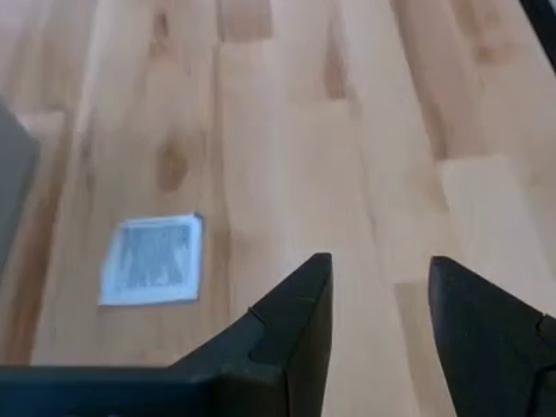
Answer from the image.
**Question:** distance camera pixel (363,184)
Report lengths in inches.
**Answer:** 10.2 in

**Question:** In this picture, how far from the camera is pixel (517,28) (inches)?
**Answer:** 11.8 in

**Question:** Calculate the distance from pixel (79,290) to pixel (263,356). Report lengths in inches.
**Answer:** 8.7 in

